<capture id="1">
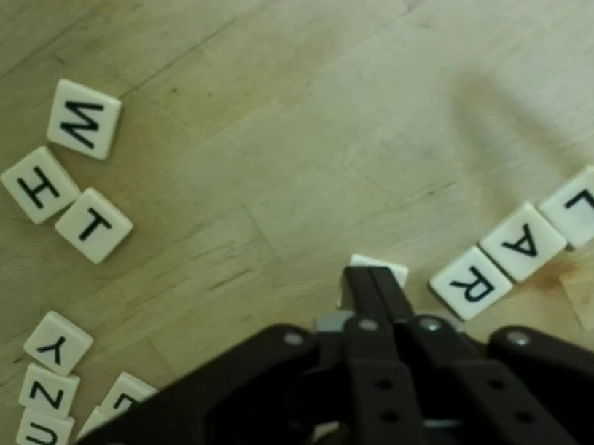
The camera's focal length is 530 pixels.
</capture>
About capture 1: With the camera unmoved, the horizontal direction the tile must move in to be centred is right.
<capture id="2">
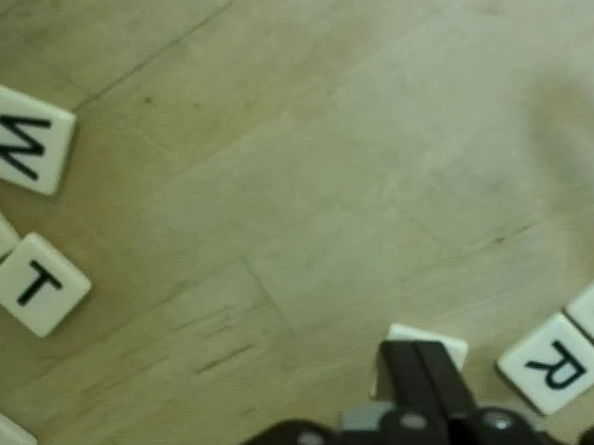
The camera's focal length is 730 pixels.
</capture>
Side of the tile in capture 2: left.
